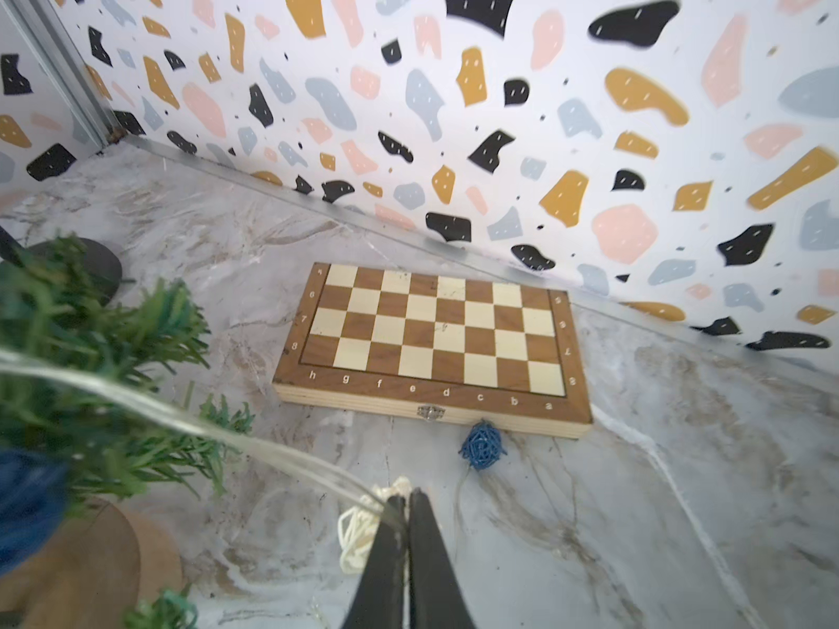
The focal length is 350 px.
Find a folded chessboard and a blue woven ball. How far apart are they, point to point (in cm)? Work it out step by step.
Folded chessboard: pixel (434, 344), depth ≈ 28.9 cm
Blue woven ball: pixel (481, 444), depth ≈ 25.8 cm
Gap in the image plane ≈ 7.3 cm
Depth gap = 28.9 - 25.8 = 3.1 cm
Straight-line distance = √(gap in the image plane² + depth gap²) = √(7.3² + 3.1²) = 7.9 cm
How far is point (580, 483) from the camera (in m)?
0.262
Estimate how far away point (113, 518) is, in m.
0.194
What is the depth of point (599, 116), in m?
0.283
